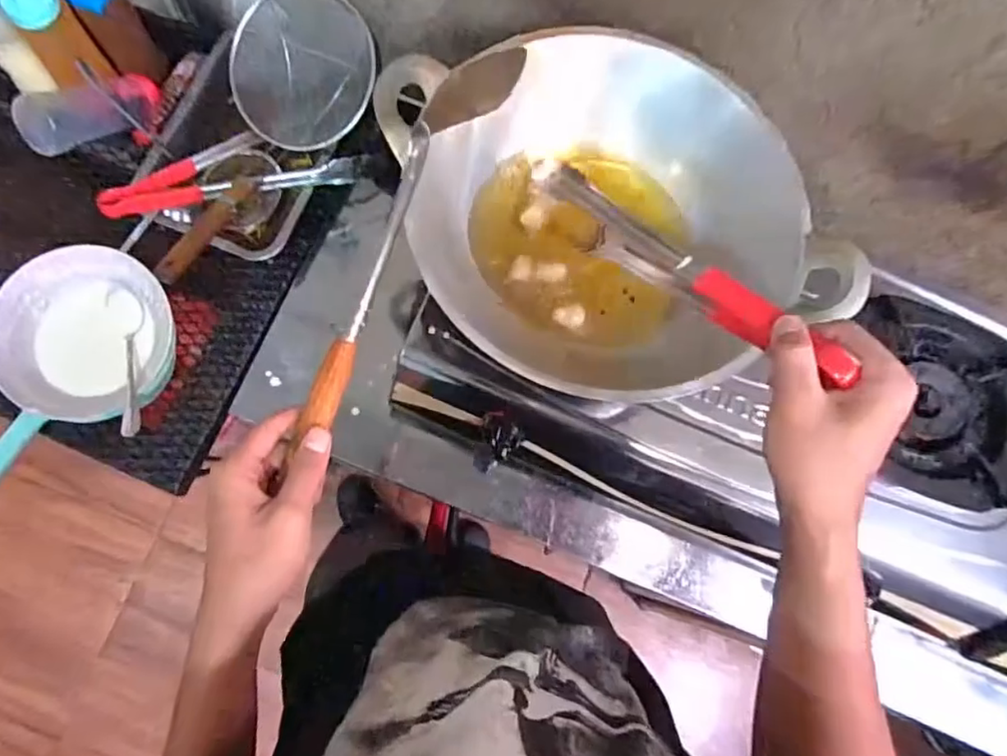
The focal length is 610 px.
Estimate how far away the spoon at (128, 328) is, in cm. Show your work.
Opposite edges: (117, 285), (133, 437)
Actual size parallel to the image plane ~ 17.6 cm
Size in pixels = sqrt((133 - 117)**2 + (437 - 285)**2) = 153 px
Distance = focal length * actual size / size in pixels = 610 * 17.6 / 153 = 70.2 cm
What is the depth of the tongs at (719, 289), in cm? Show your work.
Opposite edges: (539, 178), (852, 387)
Actual size parallel to the image plane ~ 29.2 cm
Size in pixels = sqrt((852 - 539)**2 + (387 - 178)**2) = 376 px
Distance = focal length * actual size / size in pixels = 610 * 29.2 / 376 = 47.4 cm
